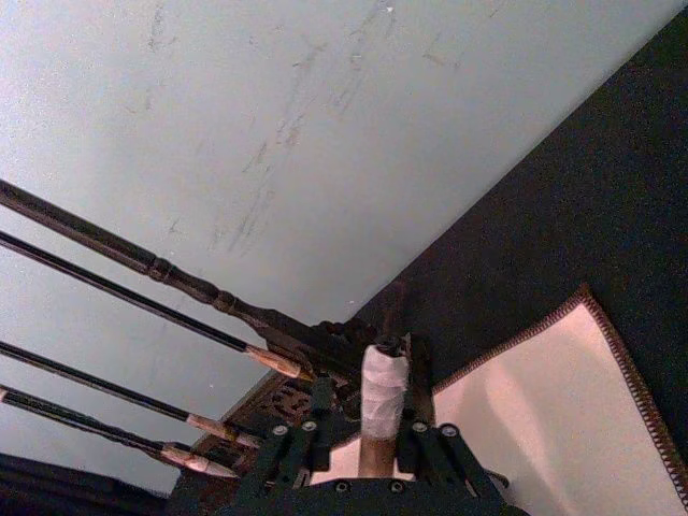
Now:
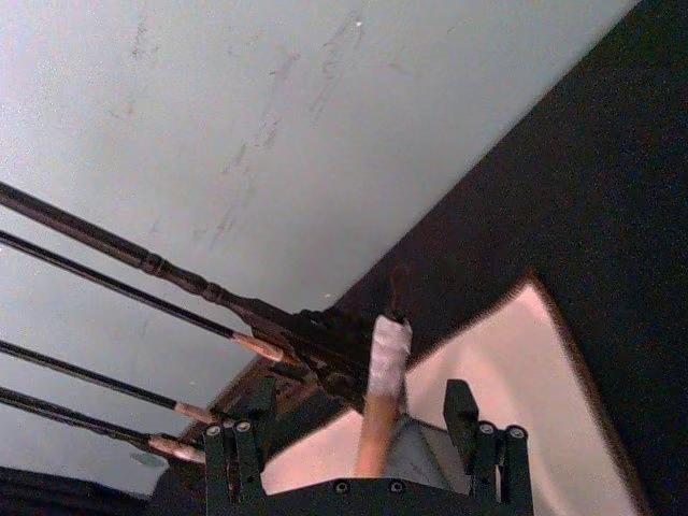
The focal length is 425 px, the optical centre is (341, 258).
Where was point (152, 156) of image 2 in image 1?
[169, 153]
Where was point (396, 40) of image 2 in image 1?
[431, 27]
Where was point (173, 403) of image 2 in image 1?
[185, 415]
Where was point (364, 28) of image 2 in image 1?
[396, 15]
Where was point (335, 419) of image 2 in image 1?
[356, 438]
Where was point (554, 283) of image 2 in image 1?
[611, 303]
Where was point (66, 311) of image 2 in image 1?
[85, 310]
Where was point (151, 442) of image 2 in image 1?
[163, 452]
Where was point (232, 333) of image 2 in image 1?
[245, 346]
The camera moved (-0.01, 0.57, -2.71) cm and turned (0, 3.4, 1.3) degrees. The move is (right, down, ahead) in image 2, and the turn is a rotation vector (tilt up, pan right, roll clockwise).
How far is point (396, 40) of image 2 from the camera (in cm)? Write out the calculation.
In image 1: (431, 27)
Lens distortion: small
Without the rotation = (431, 27) rotated by (0, -3.4, -1.3) degrees = (400, 28)
Shift in y = 28 − 40 = -12 px
Pixels from centre = 28 − 258 = -230 px
Depth = (focal length × move down − pixels from centre × move ahead) / shift = (425 × 0.57 − (-230) × (-2.71)) / (-12) = (242.25 − 623.3) / (-12) = -381.05 / (-12) = 31.8 cm
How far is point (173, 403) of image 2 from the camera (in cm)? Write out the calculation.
In image 1: (185, 415)
Lens distortion: small
Without the rotation = (185, 415) rotated by (0, -3.4, -1.3) degrees = (159, 423)
Shift in y = 423 − 403 = 20 px
Pixels from centre = 423 − 258 = 165 px
Depth = (focal length × move down − pixels from centre × move ahead) / shift = (425 × 0.57 − 165 × (-2.71)) / 20 = (242.25 − (-447.15)) / 20 = 689.4 / 20 = 34.5 cm
